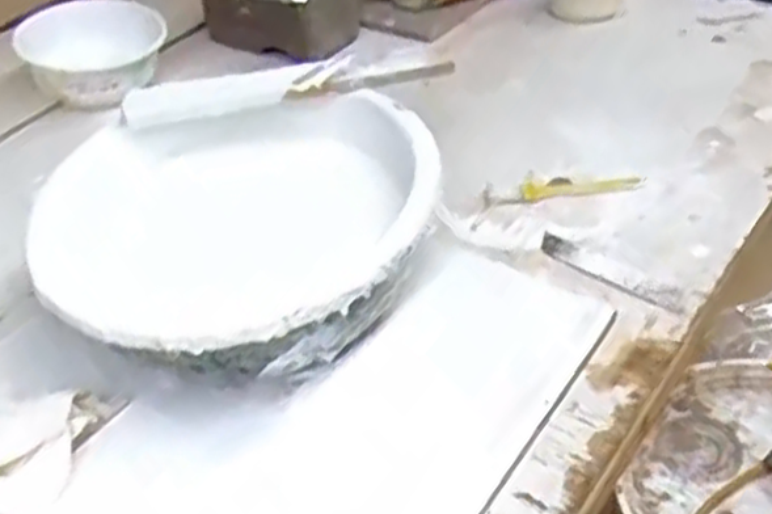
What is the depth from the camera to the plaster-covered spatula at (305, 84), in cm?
58.1
